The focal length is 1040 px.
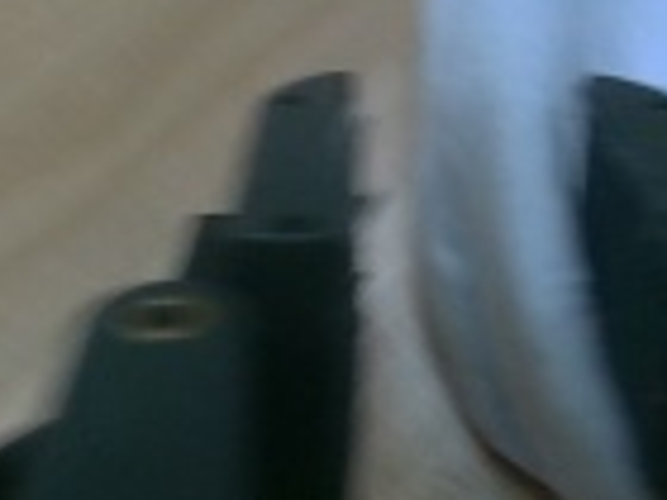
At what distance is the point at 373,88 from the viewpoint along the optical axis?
0.472ft

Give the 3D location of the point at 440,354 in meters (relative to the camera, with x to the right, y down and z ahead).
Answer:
(0.013, 0.012, 0.123)

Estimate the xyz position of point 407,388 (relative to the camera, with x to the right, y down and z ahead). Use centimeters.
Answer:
(0.9, 1.6, 12.4)

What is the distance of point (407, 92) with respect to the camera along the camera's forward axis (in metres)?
0.143

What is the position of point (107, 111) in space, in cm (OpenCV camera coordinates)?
(-3.1, -1.9, 14.5)

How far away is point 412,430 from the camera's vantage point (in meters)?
0.124

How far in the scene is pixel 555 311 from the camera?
9.7cm

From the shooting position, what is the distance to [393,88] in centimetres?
14.4

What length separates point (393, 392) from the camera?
0.407 feet

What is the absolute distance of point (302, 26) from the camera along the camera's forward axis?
14.8 cm

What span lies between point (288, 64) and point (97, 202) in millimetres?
33

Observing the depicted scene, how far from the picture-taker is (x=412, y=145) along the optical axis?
0.124 metres

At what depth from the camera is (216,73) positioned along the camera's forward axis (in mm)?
146

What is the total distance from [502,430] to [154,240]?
0.168 feet
